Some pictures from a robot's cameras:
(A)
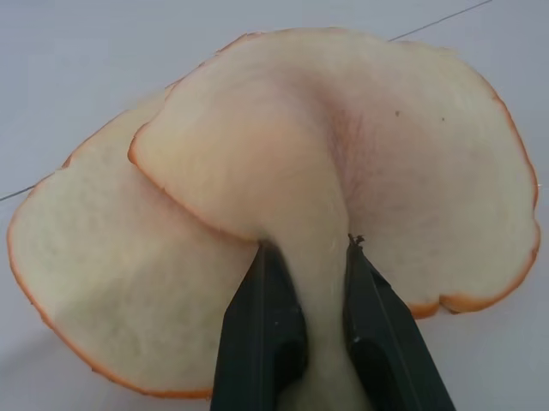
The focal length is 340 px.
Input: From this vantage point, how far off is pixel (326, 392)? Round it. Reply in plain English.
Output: Relative to the camera, pixel (326, 392) sits at a depth of 6 centimeters.
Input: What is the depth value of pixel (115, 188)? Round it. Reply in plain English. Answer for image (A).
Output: Along the camera's viewing axis, pixel (115, 188) is 11 centimeters out.
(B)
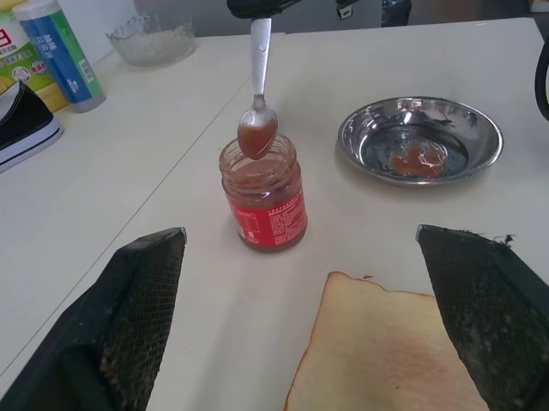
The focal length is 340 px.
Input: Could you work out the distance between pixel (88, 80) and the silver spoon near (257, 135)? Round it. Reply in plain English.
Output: The actual distance between pixel (88, 80) and the silver spoon near (257, 135) is close to 43 centimeters.
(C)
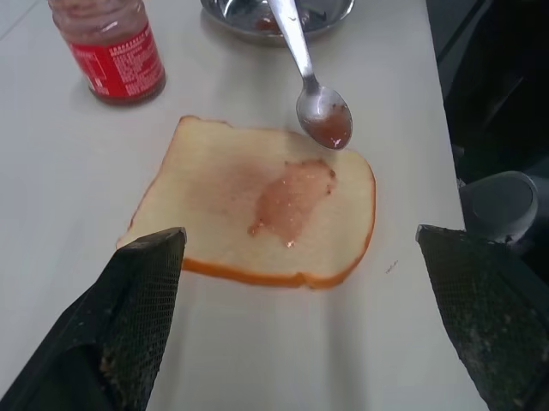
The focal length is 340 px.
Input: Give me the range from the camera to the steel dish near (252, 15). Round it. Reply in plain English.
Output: By my estimate, the steel dish near (252, 15) is 31 centimeters from the camera.
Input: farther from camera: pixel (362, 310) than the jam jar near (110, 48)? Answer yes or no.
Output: No.
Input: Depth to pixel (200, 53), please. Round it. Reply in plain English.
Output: By my estimate, pixel (200, 53) is 29 centimeters from the camera.
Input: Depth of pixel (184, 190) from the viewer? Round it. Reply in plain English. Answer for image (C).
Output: In camera coordinates, pixel (184, 190) has a depth of 19 centimeters.
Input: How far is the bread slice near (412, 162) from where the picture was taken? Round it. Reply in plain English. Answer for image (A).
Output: The picture puts the bread slice near (412, 162) at a depth of 11 centimeters.
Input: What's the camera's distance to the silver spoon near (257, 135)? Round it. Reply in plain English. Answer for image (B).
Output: From where the picture was taken, the silver spoon near (257, 135) is about 22 centimeters away.
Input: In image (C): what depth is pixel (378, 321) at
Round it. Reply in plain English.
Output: The depth at pixel (378, 321) is 17 centimeters.
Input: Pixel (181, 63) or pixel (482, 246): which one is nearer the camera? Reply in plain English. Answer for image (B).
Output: For pixel (181, 63) versus pixel (482, 246), closer to the camera is pixel (482, 246).
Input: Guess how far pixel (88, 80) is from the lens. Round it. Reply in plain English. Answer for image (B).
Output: From where the picture was taken, pixel (88, 80) is about 52 centimeters away.
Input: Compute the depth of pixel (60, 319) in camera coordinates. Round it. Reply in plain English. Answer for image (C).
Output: Seen from the camera, pixel (60, 319) lies at a depth of 6 centimeters.
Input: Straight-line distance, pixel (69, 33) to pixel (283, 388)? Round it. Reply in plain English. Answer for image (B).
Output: The vector from pixel (69, 33) to pixel (283, 388) has a length of 55 centimeters.
